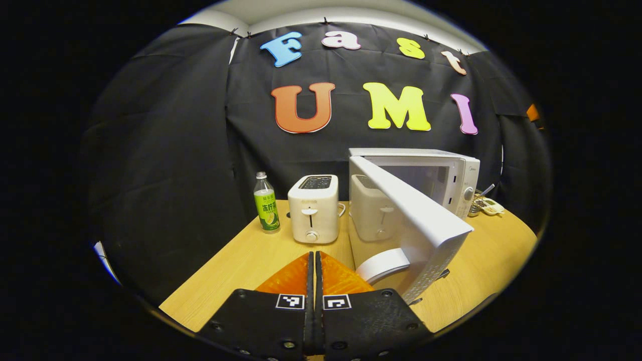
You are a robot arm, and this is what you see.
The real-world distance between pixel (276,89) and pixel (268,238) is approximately 29.9 inches.
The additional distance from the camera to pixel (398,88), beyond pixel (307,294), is 22.2 inches.
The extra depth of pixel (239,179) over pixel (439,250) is 26.5 inches.
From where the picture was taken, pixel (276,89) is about 25.9 inches away.
